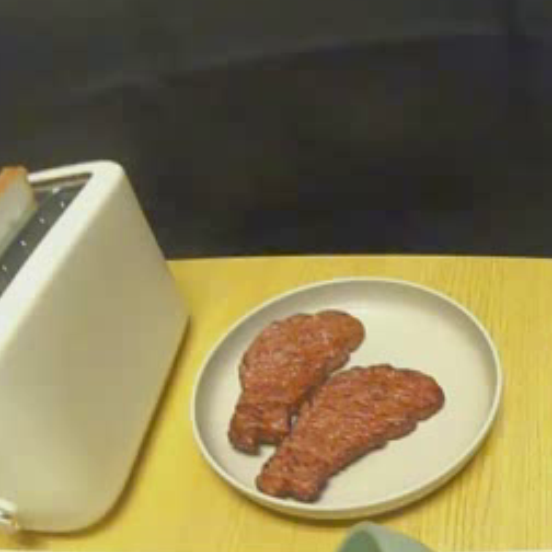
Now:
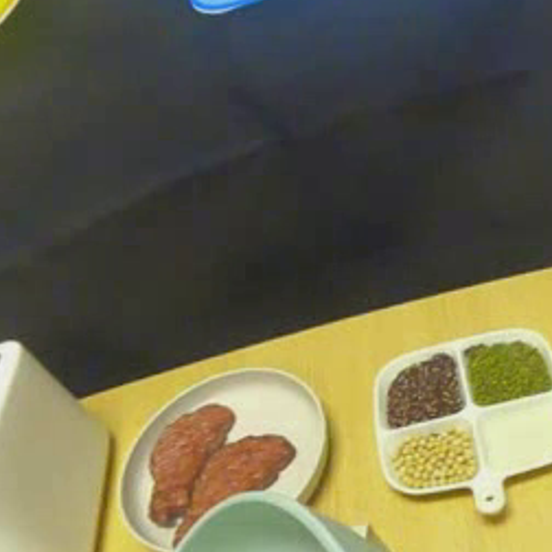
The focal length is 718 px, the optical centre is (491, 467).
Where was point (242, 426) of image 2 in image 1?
[374, 348]
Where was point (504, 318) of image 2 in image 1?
out of view
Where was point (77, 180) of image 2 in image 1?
[263, 5]
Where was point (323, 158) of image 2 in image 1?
out of view
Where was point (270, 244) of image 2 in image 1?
[458, 149]
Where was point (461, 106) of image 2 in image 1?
out of view
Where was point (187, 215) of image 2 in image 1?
[377, 85]
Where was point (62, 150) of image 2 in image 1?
out of view
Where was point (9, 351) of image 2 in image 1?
[104, 173]
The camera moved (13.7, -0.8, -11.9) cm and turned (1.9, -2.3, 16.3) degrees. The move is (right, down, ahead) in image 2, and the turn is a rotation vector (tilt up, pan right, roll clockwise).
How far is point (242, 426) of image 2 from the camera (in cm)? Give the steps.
In image 1: (374, 348)
Lens distortion: too large to triangulate
Depth by eye: about 59.4 cm
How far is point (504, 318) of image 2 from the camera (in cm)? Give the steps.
In image 1: out of view, so can't triangulate
Depth by eye: about 62.6 cm
